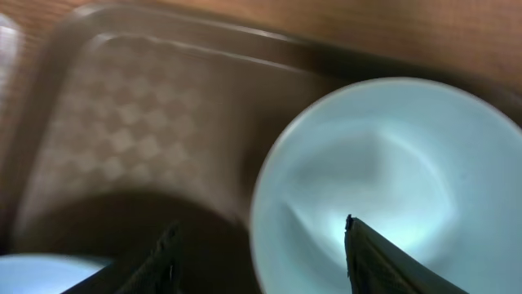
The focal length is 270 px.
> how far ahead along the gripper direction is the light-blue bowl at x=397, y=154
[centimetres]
Around 6.7 cm forward.
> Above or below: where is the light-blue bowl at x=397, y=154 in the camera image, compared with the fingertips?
In the camera image, the light-blue bowl at x=397, y=154 is above the fingertips.
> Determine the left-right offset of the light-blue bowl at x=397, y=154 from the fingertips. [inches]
3.2 in right, roughly.
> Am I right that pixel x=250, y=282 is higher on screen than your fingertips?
No.
